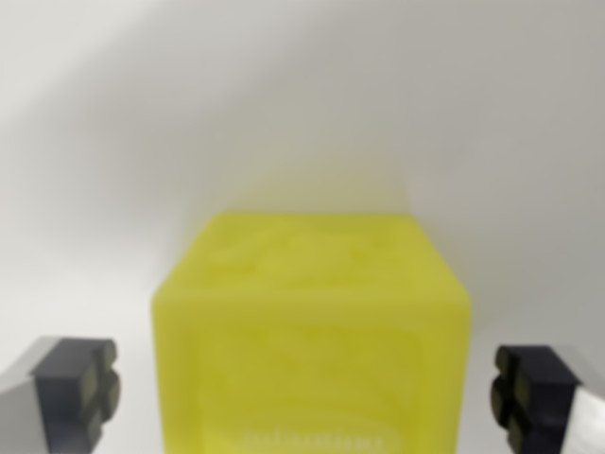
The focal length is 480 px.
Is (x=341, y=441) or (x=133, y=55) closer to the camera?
(x=341, y=441)

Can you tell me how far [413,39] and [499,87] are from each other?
0.024 metres

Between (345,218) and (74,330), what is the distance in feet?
0.272

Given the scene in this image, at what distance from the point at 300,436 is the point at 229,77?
81 mm

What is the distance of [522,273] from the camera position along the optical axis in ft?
0.424

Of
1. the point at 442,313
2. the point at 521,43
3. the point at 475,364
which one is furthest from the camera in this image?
the point at 475,364

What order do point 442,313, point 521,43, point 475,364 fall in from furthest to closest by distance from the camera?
1. point 475,364
2. point 521,43
3. point 442,313

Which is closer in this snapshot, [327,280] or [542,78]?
[327,280]

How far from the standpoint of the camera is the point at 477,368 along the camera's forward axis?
137 mm

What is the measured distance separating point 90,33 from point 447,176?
0.093 meters

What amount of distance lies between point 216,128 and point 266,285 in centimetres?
5.3

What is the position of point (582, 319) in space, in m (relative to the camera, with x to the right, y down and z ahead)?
(0.075, 0.025, 0.133)

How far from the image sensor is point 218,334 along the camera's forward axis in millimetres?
78

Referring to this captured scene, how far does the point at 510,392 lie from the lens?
0.101 metres

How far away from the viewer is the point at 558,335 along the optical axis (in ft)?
0.441

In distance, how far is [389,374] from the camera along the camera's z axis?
79 millimetres

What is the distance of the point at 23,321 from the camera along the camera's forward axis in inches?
5.32

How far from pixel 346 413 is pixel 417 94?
7.5cm

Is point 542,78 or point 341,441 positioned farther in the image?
point 542,78

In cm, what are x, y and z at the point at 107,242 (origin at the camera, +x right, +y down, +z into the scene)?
(-5.4, 0.4, 12.8)

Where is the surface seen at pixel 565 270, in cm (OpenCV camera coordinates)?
(6.8, 1.1, 12.9)

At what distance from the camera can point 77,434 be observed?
89mm

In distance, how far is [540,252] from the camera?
127mm
